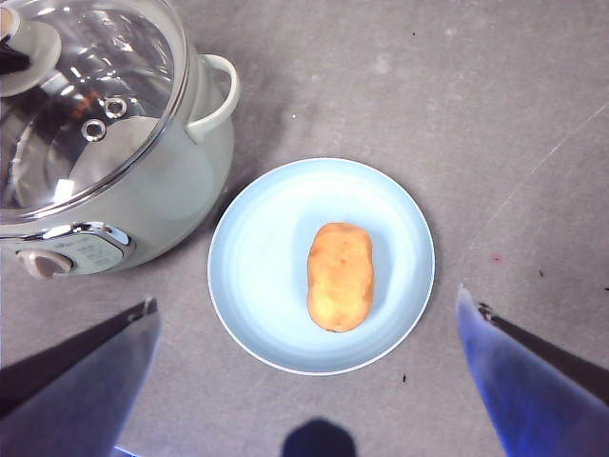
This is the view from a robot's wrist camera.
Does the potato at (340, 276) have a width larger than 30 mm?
Yes.

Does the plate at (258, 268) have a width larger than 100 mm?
Yes.

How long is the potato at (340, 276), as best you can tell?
About 89 mm.

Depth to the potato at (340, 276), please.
Around 336 mm.

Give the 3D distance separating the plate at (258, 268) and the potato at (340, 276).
97 mm or so.

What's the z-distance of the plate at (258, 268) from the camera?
Close to 401 mm.

